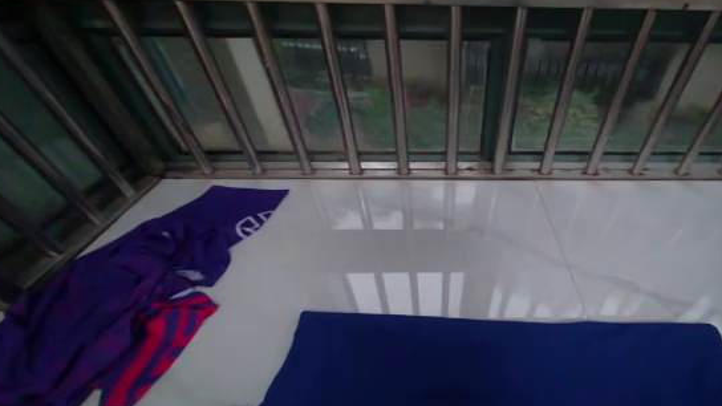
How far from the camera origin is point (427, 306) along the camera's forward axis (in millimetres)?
1361

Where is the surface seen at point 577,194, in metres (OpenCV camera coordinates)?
(0.507, -0.028, 0.875)

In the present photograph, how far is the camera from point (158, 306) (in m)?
0.620

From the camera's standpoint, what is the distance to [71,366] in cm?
56.0

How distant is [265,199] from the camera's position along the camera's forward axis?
0.871 meters

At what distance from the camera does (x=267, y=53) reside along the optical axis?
727 millimetres

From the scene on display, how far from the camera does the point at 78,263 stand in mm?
754

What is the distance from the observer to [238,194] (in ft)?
2.882

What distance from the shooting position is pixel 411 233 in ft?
3.529

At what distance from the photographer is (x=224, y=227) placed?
78.0 cm
